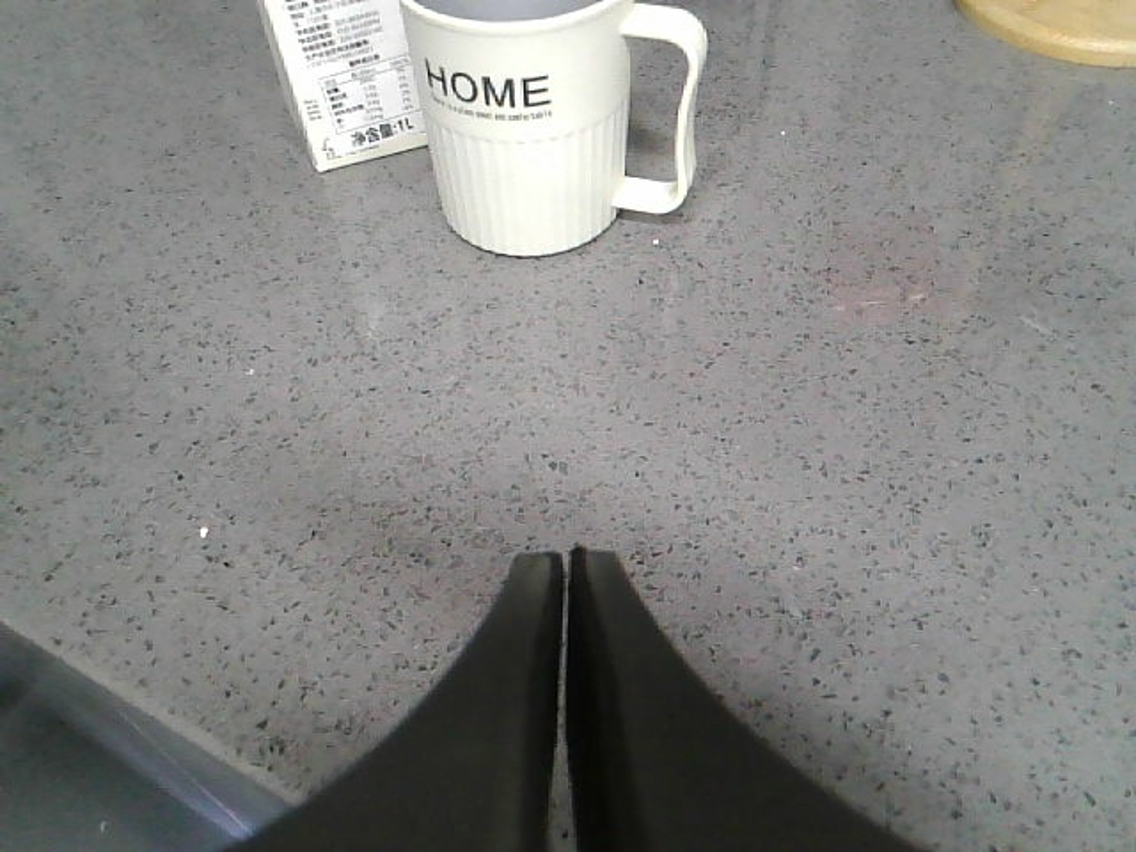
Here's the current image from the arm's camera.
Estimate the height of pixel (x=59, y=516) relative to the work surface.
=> Its height is 0.0 centimetres.
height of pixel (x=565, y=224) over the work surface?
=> Its height is 1.5 centimetres.
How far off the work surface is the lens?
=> The camera is at 22.2 centimetres.
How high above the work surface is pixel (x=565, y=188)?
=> It's 3.1 centimetres up.
